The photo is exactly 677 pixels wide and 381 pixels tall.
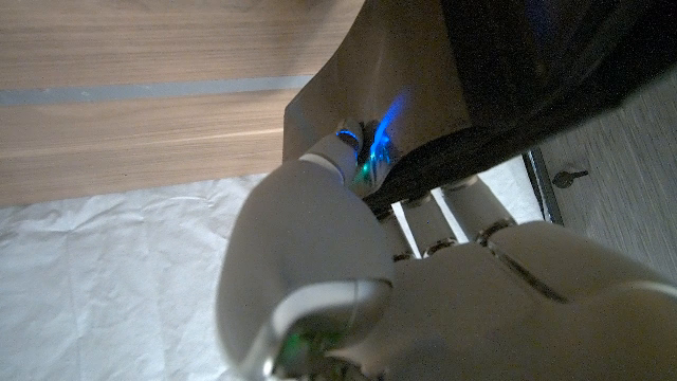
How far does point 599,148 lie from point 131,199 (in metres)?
1.89

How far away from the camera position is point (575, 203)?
1318 mm

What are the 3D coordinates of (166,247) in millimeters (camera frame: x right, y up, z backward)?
(-322, -77, -436)

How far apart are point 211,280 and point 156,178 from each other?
19.4cm

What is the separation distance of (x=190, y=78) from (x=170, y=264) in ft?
1.14

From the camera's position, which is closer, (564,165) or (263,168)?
(263,168)

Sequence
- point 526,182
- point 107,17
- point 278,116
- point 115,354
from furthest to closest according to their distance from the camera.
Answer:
point 526,182 > point 115,354 > point 278,116 > point 107,17

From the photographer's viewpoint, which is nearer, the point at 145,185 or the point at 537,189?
the point at 145,185

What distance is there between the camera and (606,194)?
1.19m

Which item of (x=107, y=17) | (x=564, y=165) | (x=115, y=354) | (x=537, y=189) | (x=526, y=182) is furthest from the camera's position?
(x=537, y=189)

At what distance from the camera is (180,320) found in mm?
419

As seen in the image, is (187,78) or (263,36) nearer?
(263,36)

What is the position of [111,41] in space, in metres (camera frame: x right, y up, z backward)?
(-0.165, 0.107, -0.170)

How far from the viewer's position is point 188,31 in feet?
0.57

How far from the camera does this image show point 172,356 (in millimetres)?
407

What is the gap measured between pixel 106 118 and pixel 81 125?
3.0 centimetres

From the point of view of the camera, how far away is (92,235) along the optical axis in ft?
1.37

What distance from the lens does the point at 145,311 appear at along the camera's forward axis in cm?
41.2

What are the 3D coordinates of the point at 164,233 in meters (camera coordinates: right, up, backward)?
(-0.329, -0.054, -0.440)

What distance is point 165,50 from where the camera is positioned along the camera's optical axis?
0.603ft

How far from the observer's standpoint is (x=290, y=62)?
0.728 feet

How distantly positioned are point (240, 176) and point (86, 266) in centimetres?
29.1

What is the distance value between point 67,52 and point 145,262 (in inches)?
14.19
